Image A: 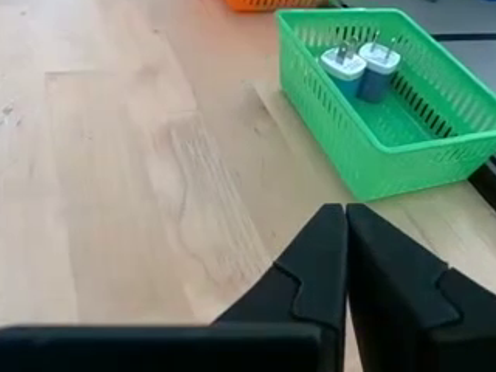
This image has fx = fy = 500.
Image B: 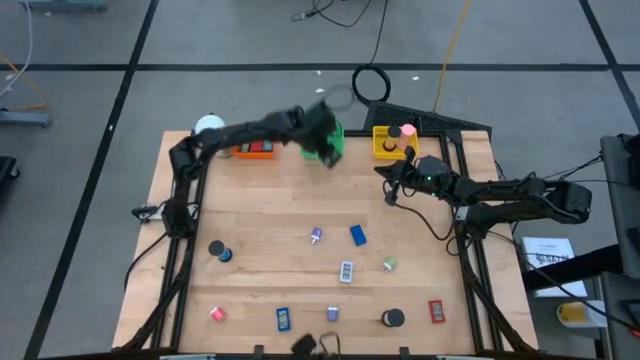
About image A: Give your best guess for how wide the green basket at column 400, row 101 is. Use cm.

I'd put it at 16.0 centimetres.

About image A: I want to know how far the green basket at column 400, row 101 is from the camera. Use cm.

39.2 centimetres, roughly.

